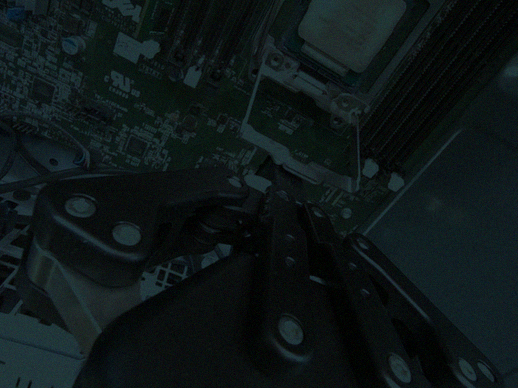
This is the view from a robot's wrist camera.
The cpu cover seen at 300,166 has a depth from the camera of 150 mm.
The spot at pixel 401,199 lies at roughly 211 mm from the camera.
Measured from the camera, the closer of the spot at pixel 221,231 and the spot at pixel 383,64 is the spot at pixel 221,231.
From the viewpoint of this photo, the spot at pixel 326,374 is 64 mm away.
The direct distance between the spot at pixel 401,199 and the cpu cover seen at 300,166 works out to 98 mm.
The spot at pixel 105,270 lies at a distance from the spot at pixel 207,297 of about 22 mm.
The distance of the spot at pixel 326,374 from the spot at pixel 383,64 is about 164 mm.
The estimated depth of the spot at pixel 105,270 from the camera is 65 mm.
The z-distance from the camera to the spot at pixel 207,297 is 68 mm.
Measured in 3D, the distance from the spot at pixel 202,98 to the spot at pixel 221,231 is 101 mm.
